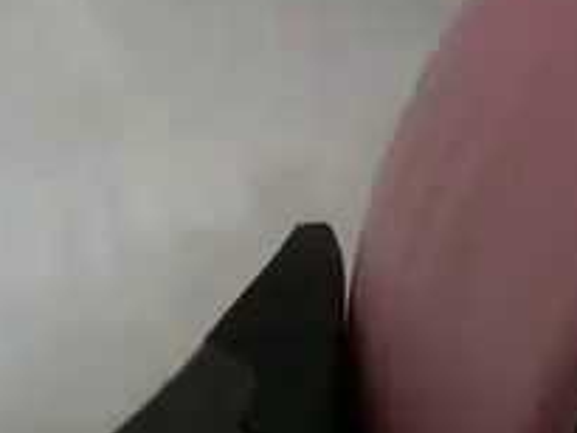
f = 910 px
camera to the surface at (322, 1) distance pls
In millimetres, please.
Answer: 445 mm.
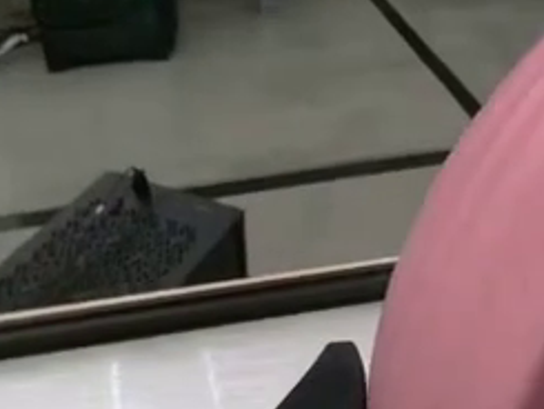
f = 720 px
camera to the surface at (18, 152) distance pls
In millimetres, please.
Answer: 2016 mm.
